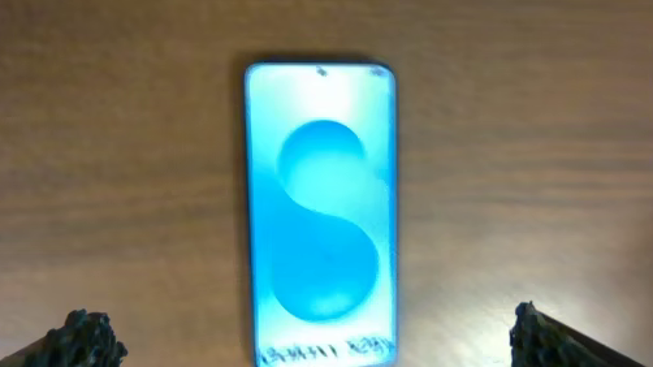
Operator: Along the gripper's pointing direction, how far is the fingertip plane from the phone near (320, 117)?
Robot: 13.2 cm.
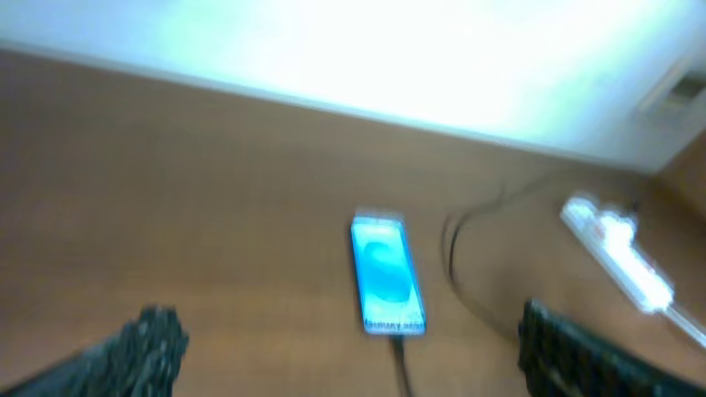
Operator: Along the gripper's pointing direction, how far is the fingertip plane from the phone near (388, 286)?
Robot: 26.4 cm.
